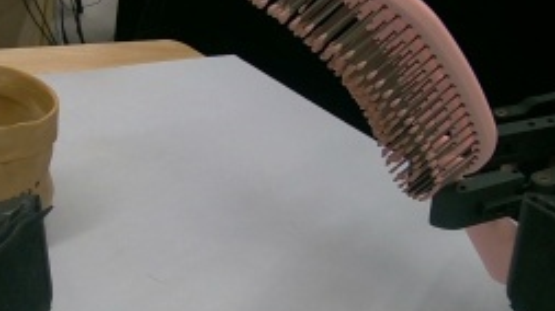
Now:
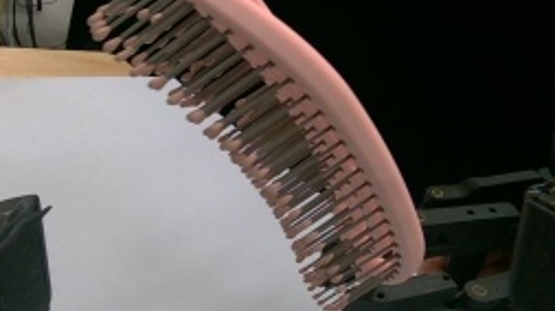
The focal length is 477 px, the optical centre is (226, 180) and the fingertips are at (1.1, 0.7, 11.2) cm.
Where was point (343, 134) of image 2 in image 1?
[435, 50]
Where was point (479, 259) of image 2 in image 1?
[541, 161]
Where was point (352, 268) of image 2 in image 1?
[438, 167]
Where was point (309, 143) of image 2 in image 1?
[407, 64]
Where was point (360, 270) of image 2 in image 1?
[445, 169]
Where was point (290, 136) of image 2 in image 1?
[391, 63]
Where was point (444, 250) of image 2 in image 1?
[510, 158]
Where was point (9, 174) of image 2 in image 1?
[126, 144]
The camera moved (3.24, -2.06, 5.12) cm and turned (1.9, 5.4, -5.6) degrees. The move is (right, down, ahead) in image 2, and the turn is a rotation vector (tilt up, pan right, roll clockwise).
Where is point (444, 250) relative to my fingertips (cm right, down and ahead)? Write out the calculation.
Match in image 1: (510, 158)
Lens distortion: small
With the camera's turn undone = (510, 158) rotated by (-1.9, -5.4, 5.6) degrees = (452, 199)
Parallax in y = 199 - 250 = -51 px
Pixels from centre = 199 - 180 = 19 px
Depth = (focal length * move down - pixels from centre * move ahead) / parallax = (477 * (-2.06) - 19 * 5.12) / (-51) = (-982.62 - 97.28) / (-51) = -1079.9 / (-51) = 21.2 cm
Right of the camera = (x - centre x) * depth / focal length = (444 - 226) * 21.2 / 477 = 9.7 cm
Down from the camera = (y - centre y) * depth / focal length = (250 - 180) * 21.2 / 477 = 3.1 cm
Offset = (right, down, depth) - fingertips = (9.7, 3.1, 21.2) - (1.1, 0.7, 11.2) = (8.6, 2.4, 10.0) cm
Would the fingertips close on that exact spot? no
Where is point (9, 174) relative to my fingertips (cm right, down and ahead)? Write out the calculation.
Match in image 1: (126, 144)
Lens distortion: small
With the camera's turn undone = (126, 144) rotated by (-1.9, -5.4, 5.6) degrees = (82, 147)
Parallax in x = 82 - 9 = 73 px
Pixels from centre = 82 - 226 = -144 px
Depth = (focal length * move right - pixels from centre * move ahead) / parallax = (477 * 3.24 - (-144) * 5.12) / 73 = (1545.48 - (-737.28)) / 73 = 2282.76 / 73 = 31.3 cm
Right of the camera ~ -14.4 cm
Down from the camera ~ -0.5 cm
Offset = (right, down, depth) - fingertips = (-14.4, -0.5, 31.3) - (1.1, 0.7, 11.2) = (-15.5, -1.2, 20.1) cm
Would the fingertips close on that exact spot? no
